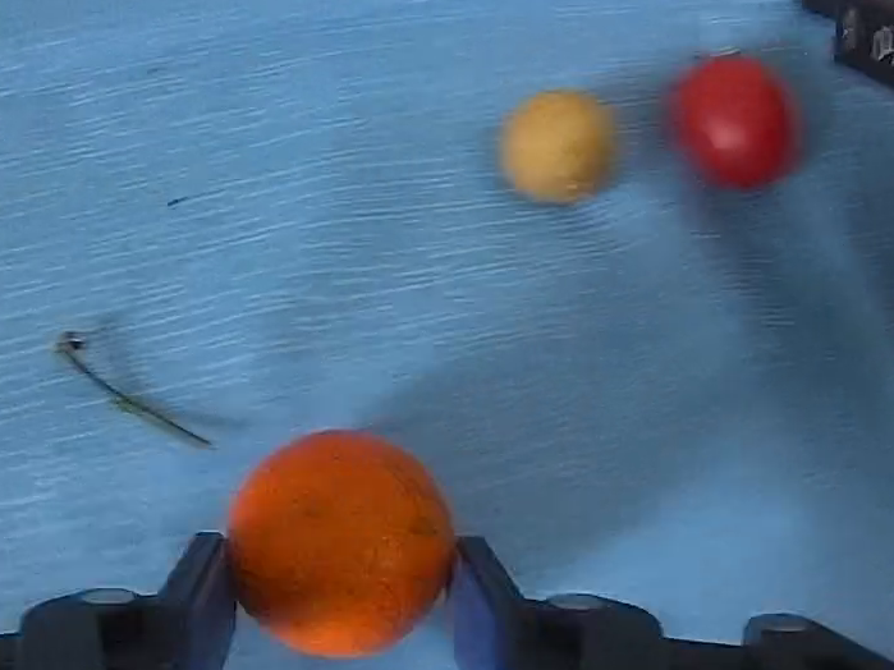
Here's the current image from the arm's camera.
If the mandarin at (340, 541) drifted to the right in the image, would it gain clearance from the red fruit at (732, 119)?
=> no
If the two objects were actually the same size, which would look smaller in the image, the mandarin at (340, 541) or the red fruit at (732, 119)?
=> the red fruit
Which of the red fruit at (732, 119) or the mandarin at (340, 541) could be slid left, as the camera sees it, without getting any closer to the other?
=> the mandarin
